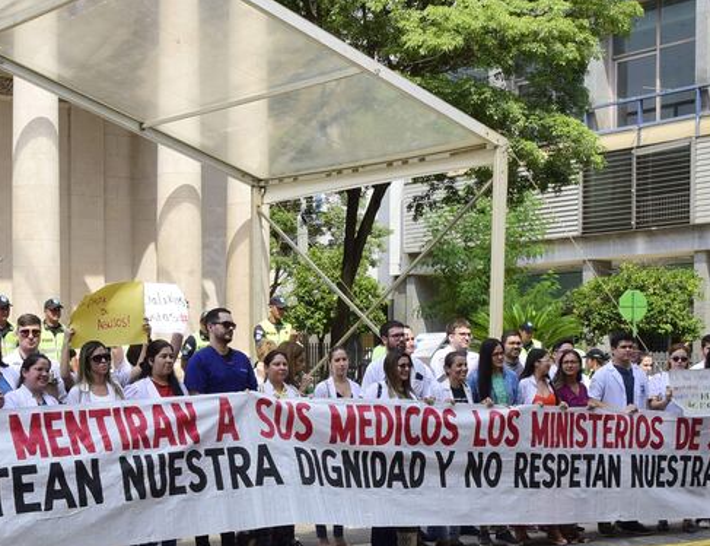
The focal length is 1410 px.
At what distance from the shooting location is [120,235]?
2598cm

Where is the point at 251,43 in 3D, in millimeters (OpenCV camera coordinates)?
(-954, -2110, 13094)

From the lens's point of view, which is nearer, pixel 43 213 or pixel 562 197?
pixel 43 213

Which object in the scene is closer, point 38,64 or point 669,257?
point 38,64

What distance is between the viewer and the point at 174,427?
10156 mm

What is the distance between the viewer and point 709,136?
39.6 m

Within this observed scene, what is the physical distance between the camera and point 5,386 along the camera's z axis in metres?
10.4

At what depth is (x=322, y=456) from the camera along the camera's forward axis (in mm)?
10890

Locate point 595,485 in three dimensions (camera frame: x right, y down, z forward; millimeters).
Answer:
(2142, 1889, 12575)

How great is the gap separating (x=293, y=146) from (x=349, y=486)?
17.1ft

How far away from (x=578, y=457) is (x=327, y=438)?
8.82 feet

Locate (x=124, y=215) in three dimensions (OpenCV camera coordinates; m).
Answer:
(-4.25, -1.06, 26.06)

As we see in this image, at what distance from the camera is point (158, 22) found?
12718mm

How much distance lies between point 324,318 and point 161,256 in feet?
62.4

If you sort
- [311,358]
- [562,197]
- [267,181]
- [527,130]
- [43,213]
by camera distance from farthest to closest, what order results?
[562,197] > [311,358] > [527,130] > [43,213] > [267,181]

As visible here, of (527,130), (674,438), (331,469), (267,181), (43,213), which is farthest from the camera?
(527,130)

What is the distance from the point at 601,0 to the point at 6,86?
1045 centimetres

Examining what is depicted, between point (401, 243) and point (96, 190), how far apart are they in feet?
84.6

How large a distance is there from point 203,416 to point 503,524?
3.05 meters

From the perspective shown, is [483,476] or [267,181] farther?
[267,181]

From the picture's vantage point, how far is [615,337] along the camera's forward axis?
43.7ft

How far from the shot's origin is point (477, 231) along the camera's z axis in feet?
129

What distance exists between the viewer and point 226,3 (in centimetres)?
1235
